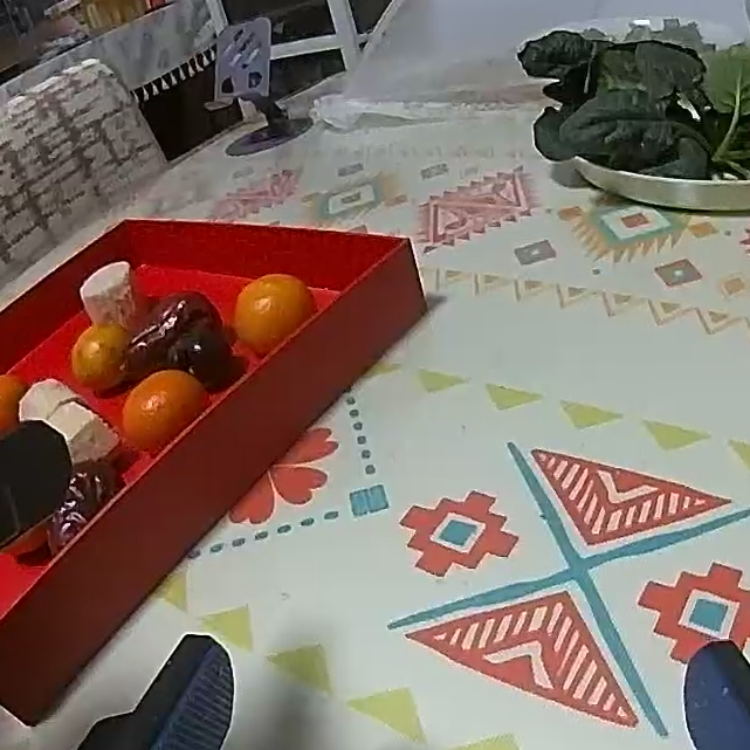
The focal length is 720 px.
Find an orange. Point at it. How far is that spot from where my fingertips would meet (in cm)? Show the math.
Where the fingertips would meet: pixel (461, 653), depth ≈ 12.9 cm
Orange: pixel (275, 303), depth ≈ 28.5 cm
Forward = object depth - fingertip depth = 28.5 - 12.9 = 15.6 cm
Right of the fingertips ≈ -7.5 cm
Down from the fingertips ≈ -9.9 cm
Distance = sqrt(forward^2 + right^2 + down^2) = sqrt(15.6^2 + (-7.5)^2 + (-9.9)^2) = 19.9 cm
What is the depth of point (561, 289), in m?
0.302
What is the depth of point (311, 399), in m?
0.263
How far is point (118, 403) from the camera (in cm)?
30.4
